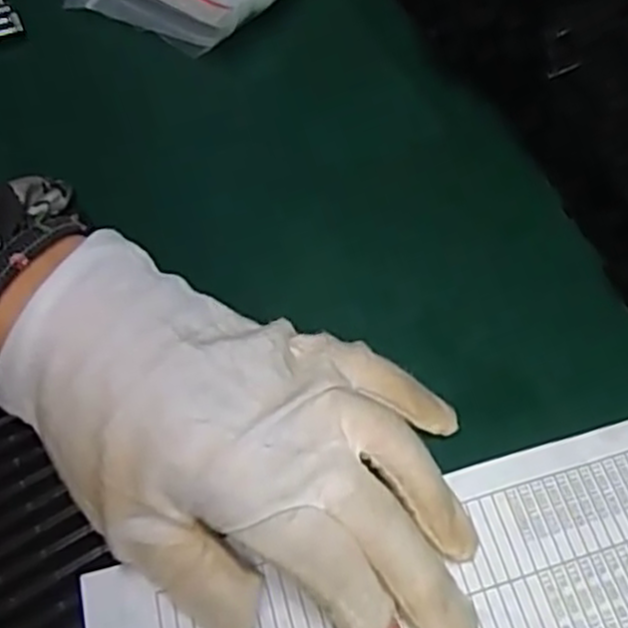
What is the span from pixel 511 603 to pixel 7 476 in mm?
168

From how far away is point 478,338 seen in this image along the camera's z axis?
294mm

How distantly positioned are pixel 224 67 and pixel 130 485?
0.688 ft

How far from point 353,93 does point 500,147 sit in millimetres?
74

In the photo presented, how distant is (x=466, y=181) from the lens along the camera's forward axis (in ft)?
1.07

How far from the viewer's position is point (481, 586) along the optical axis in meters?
0.25

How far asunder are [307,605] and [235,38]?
0.805 ft

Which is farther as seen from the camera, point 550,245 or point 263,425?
point 550,245

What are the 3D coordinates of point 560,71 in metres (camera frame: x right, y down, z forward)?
(0.095, -0.094, 0.274)

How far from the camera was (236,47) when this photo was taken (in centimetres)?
34.4

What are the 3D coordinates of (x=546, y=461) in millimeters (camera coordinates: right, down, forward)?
(82, 50, 269)

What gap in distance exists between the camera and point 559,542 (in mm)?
257

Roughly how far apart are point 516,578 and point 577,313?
105 mm

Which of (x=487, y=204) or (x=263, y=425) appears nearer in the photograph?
(x=263, y=425)

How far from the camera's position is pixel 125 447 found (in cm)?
21.2

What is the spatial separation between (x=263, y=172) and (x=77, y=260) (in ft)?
0.41

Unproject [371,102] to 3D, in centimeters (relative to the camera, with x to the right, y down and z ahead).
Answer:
(2.8, -10.2, 34.2)

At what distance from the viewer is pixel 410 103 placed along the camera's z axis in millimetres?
344

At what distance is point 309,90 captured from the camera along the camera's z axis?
0.34m

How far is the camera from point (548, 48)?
277 millimetres

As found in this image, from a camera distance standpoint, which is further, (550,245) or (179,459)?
(550,245)
